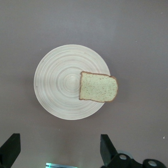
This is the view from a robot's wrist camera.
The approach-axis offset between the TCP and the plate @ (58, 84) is 394 mm.
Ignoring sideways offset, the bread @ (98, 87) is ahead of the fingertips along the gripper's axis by 358 mm.
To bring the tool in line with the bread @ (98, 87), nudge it right.
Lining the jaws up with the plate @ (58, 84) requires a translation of 37 mm left and 34 mm up.
